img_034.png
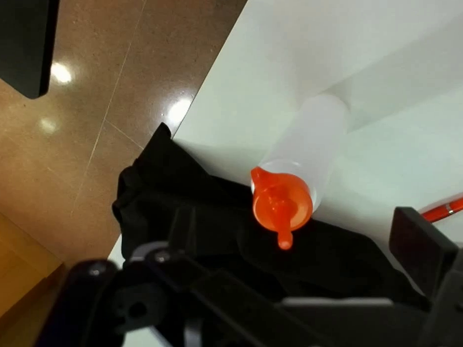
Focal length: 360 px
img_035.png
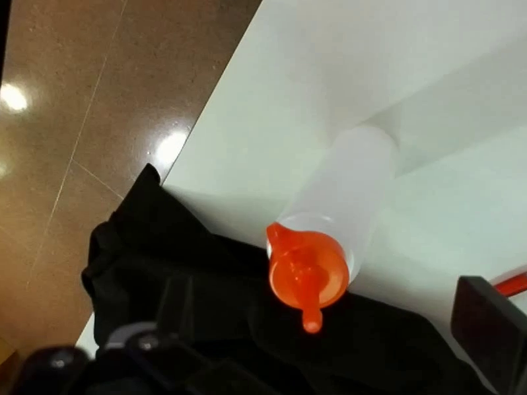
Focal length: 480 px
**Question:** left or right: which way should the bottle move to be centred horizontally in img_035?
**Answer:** left

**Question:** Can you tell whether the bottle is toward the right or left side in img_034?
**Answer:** right

